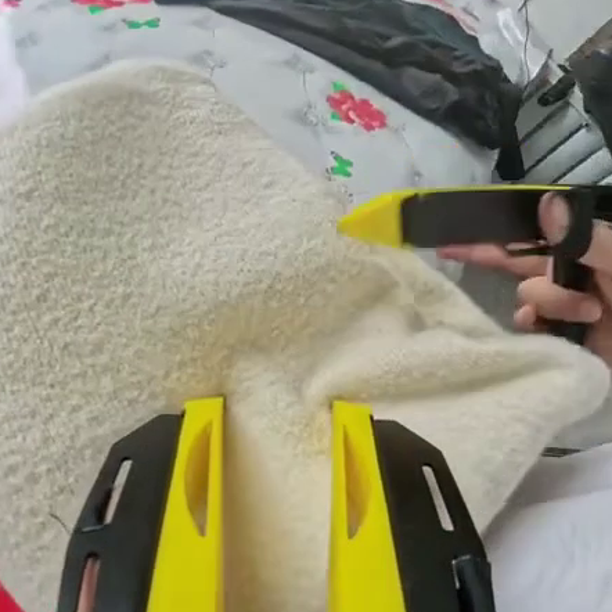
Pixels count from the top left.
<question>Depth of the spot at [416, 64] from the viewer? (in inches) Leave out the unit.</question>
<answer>22.4</answer>
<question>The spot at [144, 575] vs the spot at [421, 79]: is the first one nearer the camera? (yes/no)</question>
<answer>Yes</answer>
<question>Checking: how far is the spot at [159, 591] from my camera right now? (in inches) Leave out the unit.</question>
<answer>2.2</answer>
